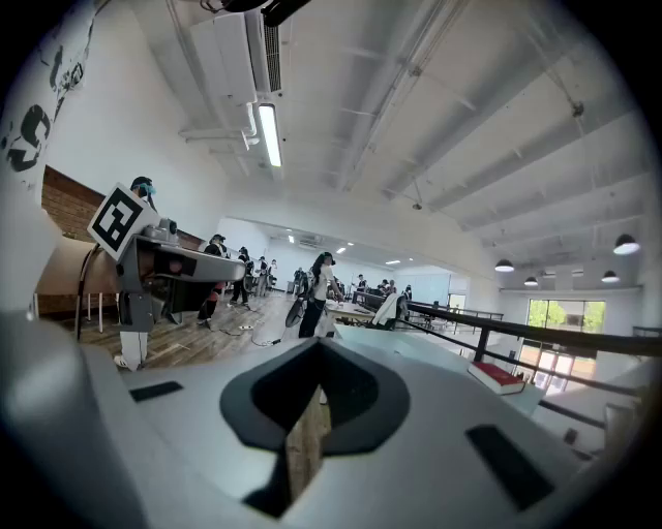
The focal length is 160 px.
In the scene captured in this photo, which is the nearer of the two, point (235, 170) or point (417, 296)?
point (235, 170)

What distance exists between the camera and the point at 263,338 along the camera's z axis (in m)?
2.381

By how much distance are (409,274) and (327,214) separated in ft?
13.468

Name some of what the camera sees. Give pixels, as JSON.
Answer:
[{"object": "red book", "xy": [500, 377]}]

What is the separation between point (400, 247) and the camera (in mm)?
4053

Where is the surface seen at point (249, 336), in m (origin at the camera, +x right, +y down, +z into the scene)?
(-1.238, 1.217, 2.308)

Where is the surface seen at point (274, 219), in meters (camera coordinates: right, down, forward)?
(-1.236, -1.089, 3.697)

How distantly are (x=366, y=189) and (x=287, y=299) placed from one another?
441.3 cm

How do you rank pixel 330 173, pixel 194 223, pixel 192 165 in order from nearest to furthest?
pixel 192 165 < pixel 194 223 < pixel 330 173

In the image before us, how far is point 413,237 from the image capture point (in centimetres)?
410.5

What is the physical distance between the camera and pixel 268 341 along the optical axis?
232.3 cm

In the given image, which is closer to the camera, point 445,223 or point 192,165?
point 192,165

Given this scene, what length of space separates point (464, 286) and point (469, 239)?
1.742 metres

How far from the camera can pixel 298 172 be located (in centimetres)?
347.3

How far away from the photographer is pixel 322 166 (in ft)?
10.554

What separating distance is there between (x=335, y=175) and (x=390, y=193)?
5.322 feet

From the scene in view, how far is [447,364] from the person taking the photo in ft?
2.105

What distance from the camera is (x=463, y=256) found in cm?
430.6
